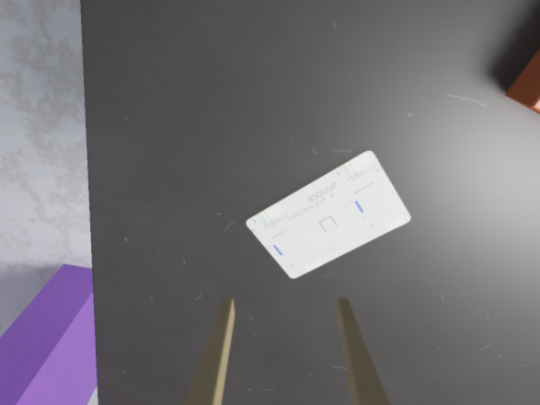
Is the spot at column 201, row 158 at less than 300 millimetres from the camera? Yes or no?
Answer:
Yes
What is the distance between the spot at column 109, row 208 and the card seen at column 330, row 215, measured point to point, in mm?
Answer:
135 millimetres
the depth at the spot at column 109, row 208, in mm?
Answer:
225 millimetres
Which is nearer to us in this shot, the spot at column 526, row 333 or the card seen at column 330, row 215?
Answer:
The card seen at column 330, row 215
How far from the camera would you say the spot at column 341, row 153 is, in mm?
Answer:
200 millimetres
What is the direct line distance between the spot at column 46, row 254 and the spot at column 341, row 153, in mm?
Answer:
1276 millimetres
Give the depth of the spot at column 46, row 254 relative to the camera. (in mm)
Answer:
1203 millimetres
